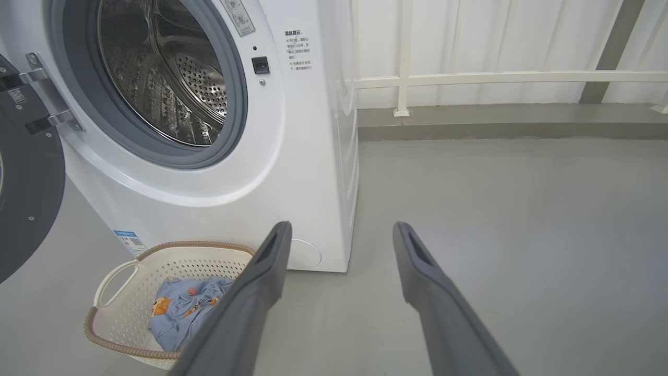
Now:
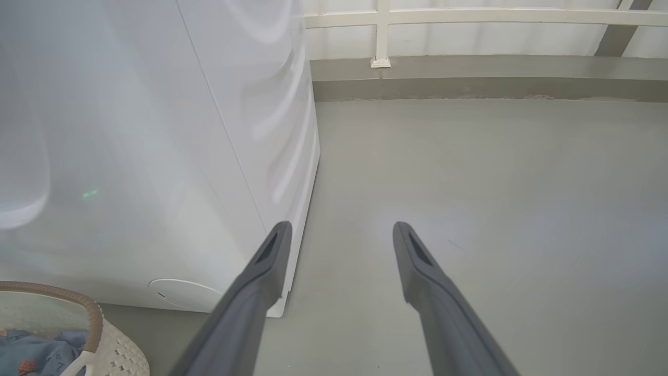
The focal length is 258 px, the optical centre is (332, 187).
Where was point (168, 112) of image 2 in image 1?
[331, 150]
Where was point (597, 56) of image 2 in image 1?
[581, 103]
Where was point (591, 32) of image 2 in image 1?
[573, 86]
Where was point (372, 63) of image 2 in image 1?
[395, 113]
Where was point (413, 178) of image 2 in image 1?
[428, 196]
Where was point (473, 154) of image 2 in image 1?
[474, 180]
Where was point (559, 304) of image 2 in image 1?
[528, 274]
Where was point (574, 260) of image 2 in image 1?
[543, 248]
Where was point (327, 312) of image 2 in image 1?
[373, 275]
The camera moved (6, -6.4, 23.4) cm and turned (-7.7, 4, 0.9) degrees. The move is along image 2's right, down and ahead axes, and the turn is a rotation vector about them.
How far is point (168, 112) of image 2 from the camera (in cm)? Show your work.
In image 1: (331, 150)
Lens distortion: small
Without the rotation = (331, 150) rotated by (7.7, -4, -0.9) degrees = (312, 114)
Parallax in x = 312 - 168 = 144 px
Pixels from centre = 312 - 332 = -20 px
Depth = (focal length × move right - pixels from centre × move ahead) / parallax = (258 × 6 - (-20) × 23.4) / 144 = (1548 - (-468)) / 144 = 2016 / 144 = 14.0 cm
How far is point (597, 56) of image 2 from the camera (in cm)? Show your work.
In image 1: (581, 103)
Lens distortion: too large to triangulate
Estimated depth ≈ 85.5 cm
